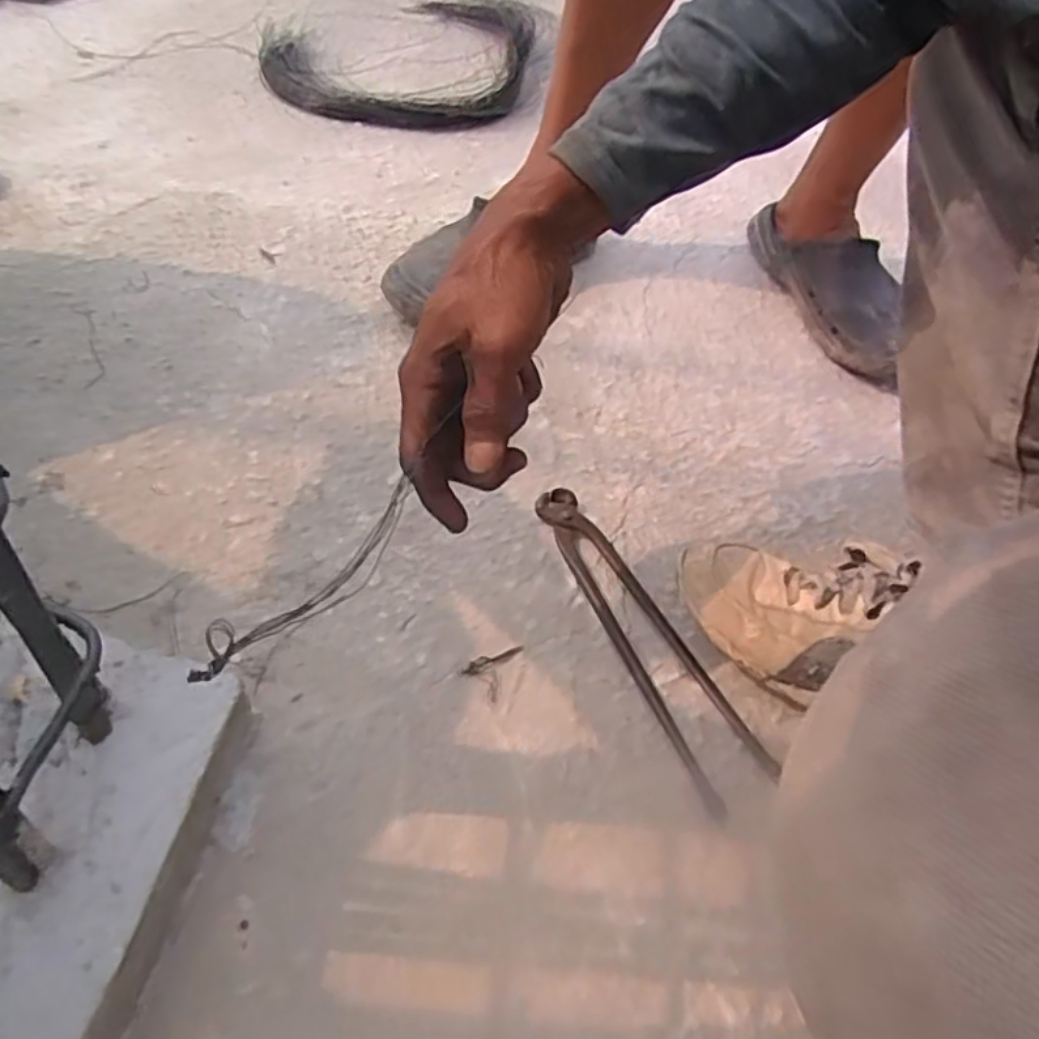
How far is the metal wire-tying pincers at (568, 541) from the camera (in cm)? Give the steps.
Edges: (552, 490), (772, 779)
Real span ≈ 25.2 cm
Apparent span = √((772 − 552)² + (779 − 490)²) = 363 px
Focal length ≈ 780 px
Distance from the camera = focal length × real span / apparent span = 780 × 25.2 / 363 = 54.1 cm
